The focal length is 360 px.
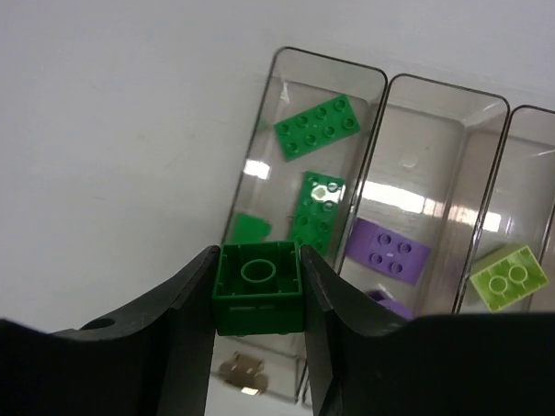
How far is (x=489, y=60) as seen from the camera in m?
0.28

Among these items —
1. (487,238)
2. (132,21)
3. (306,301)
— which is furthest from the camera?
(132,21)

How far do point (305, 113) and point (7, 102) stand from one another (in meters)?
0.26

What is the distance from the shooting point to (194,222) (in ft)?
0.99

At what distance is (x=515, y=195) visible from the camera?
28.4cm

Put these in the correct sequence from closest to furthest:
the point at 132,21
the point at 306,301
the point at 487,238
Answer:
1. the point at 306,301
2. the point at 487,238
3. the point at 132,21

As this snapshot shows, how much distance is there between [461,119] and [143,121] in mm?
260

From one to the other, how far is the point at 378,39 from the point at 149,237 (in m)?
0.25

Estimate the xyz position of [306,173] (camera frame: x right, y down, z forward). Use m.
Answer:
(0.023, -0.028, 0.287)

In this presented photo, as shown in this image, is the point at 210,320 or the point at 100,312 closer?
the point at 210,320

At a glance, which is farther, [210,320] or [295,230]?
[295,230]

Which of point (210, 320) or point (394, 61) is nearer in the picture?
point (210, 320)

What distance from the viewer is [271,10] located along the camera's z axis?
29.8 cm

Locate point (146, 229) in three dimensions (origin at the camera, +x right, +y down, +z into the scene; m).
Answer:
(-0.111, 0.018, 0.306)

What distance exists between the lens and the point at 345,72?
27.6 cm

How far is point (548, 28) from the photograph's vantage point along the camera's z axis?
282mm

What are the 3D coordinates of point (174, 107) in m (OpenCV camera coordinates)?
(-0.087, -0.084, 0.304)

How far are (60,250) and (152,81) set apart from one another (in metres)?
0.17

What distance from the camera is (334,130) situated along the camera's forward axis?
0.28 m

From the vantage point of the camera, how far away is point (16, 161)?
0.31 m

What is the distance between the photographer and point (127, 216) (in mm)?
307

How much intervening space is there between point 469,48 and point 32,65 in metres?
0.37

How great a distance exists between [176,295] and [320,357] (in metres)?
0.04
